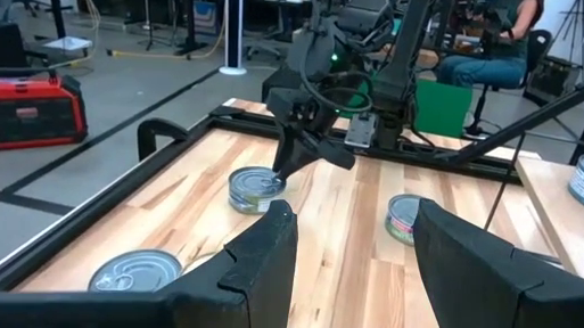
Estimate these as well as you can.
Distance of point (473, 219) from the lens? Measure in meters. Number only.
0.577
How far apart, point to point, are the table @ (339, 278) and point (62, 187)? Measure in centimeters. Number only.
201.2
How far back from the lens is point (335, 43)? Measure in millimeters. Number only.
455
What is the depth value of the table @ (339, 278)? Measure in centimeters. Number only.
44.7
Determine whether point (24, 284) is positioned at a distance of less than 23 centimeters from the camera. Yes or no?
no
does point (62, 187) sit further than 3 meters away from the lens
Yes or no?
no
